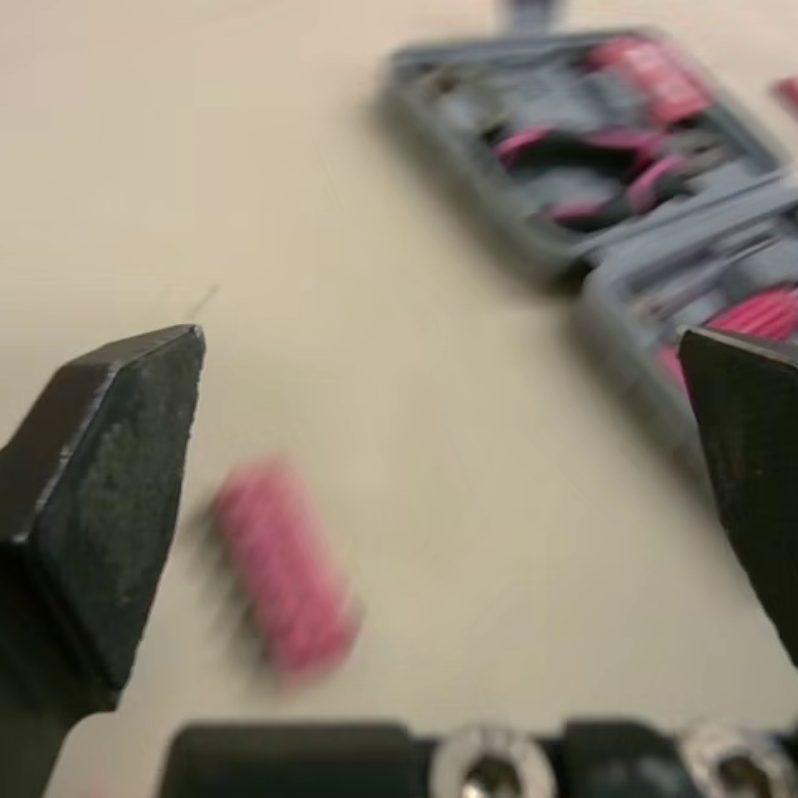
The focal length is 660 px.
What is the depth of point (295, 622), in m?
0.16
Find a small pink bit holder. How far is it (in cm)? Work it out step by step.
Location: (283, 574)
Opposite edges: (245, 470), (326, 668)
Span in the image = √((326 - 245)² + (668 - 470)²) = 214 px
True span ≈ 5.8 cm
Distance = focal length × true span / span in the image = 660 × 5.8 / 214 = 17.9 cm
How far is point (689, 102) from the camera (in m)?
0.32
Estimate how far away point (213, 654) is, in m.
0.16
